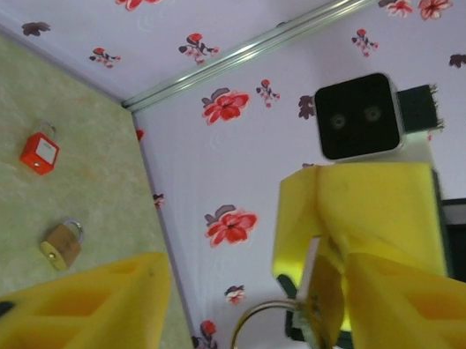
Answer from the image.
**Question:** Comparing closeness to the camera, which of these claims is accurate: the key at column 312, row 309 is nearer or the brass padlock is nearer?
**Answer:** the key is nearer

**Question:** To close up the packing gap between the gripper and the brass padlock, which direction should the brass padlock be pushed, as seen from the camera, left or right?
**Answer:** right

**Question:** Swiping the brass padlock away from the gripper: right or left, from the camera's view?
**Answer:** left

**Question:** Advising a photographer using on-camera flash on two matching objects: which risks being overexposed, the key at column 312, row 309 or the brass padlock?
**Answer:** the key

